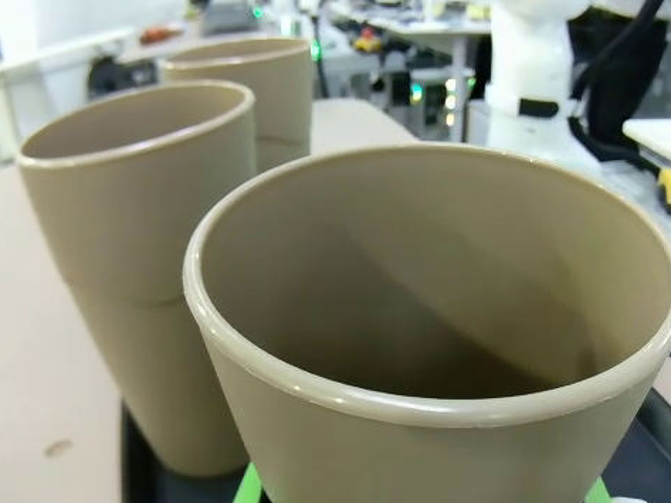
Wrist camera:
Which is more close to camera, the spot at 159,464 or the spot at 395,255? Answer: spot at 395,255
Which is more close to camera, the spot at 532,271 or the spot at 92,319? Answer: spot at 532,271
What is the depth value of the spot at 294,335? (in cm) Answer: 11.3
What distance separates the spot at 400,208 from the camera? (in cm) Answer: 11.2
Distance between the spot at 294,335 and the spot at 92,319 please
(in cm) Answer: 9.0
